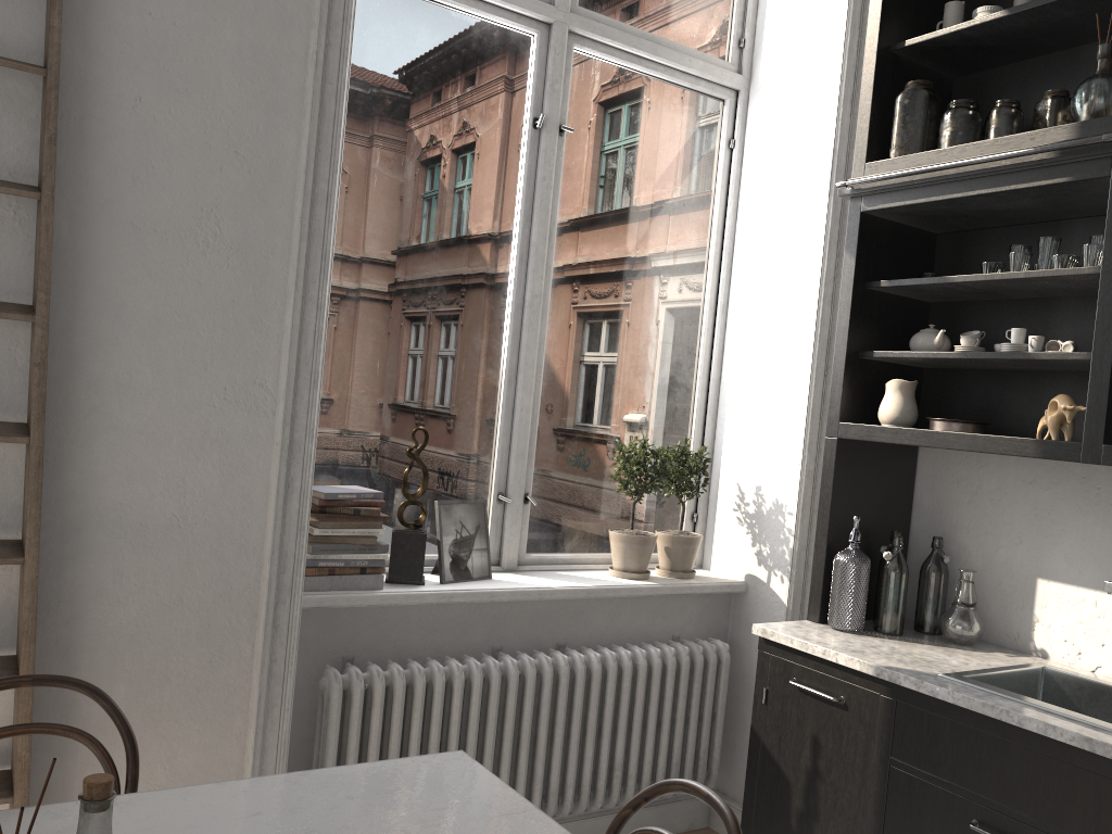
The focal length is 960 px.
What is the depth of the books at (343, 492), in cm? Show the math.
Endpoints: (311, 492), (382, 492)
Real size ≈ 21.2 cm
Size in pixels = 382 - 311 = 71 px
Distance = focal length × real size / size in pixels = 960 × 21.2 / 71 = 286.6 cm
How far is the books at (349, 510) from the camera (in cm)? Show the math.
Endpoints: (310, 509), (380, 511)
Real size ≈ 21.0 cm
Size in pixels = √((380 - 310)² + (511 - 509)²) = 70 px
Distance = focal length × real size / size in pixels = 960 × 21.0 / 70 = 288.0 cm
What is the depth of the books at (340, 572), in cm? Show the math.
Endpoints: (304, 572), (385, 571)
Real size ≈ 24.0 cm
Size in pixels = √((385 - 304)² + (572 - 571)²) = 81 px
Distance = focal length × real size / size in pixels = 960 × 24.0 / 81 = 284.4 cm
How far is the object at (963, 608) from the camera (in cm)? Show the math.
Endpoints: (961, 569), (961, 644)
Real size ≈ 22.5 cm
Size in pixels = 644 - 569 = 75 px
Distance = focal length × real size / size in pixels = 960 × 22.5 / 75 = 288.0 cm
